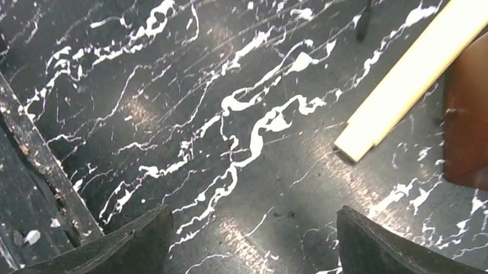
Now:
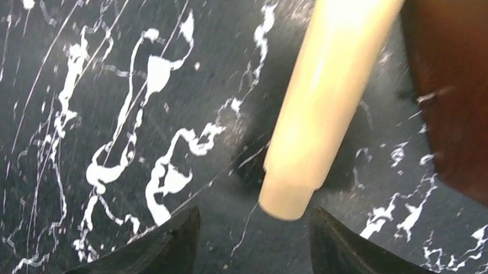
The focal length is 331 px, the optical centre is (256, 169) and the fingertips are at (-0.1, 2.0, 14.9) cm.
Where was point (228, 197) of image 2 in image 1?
[307, 146]
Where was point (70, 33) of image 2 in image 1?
[263, 26]
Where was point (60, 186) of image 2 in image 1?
[200, 102]
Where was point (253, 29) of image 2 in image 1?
[365, 59]
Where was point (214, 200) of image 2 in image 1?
[297, 144]
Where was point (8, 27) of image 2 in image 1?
[232, 11]
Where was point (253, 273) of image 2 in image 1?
[298, 206]
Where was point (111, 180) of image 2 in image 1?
[236, 109]
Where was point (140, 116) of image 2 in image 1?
[278, 80]
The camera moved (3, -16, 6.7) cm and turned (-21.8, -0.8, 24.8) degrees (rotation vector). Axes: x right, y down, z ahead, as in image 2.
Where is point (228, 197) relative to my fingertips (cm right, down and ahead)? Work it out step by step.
In image 1: (307, 146)
Lens distortion: small
With the camera's turn undone = (307, 146) rotated by (21.8, 0.8, -24.8) degrees = (273, -11)
Shift in y = -11 − 197 = -208 px
Pixels from centre = -11 − 169 = -180 px
Depth = (focal length × move down − pixels from centre × move ahead) / shift = (331 × (-16) − (-180) × 6.7) / (-208) = (-5296 − (-1206)) / (-208) = -4090 / (-208) = 19.7 cm
Right of the camera = (x − centre x) × depth / focal length = (228 − 256) × 19.7 / 331 = -1.7 cm
Down from the camera = (y − centre y) × depth / focal length = (197 − 169) × 19.7 / 331 = 1.7 cm
Offset = (right, down, depth) − fingertips = (-1.7, 1.7, 19.7) − (-0.1, 2.0, 14.9) = (-1.6, -0.3, 4.8) cm
Between the fingers? no
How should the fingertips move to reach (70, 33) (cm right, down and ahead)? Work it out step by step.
In image 1: (263, 26)
Lens distortion: small
With the camera's turn undone = (263, 26) rotated by (21.8, 0.8, -24.8) degrees = (159, -145)
Shift in y = -145 − 33 = -178 px
Pixels from centre = -145 − 169 = -314 px
Depth = (focal length × move down − pixels from centre × move ahead) / shift = (331 × (-16) − (-314) × 6.7) / (-178) = (-5296 − (-2103.8)) / (-178) = -3192.2 / (-178) = 17.9 cm
Right of the camera ≈ -10.2 cm
Down from the camera ≈ -7.5 cm
Offset = (right, down, depth) − fingertips = (-10.2, -7.5, 17.9) − (-0.1, 2.0, 14.9) = (-10.1, -9.5, 3.0) cm
Between the fingers? no
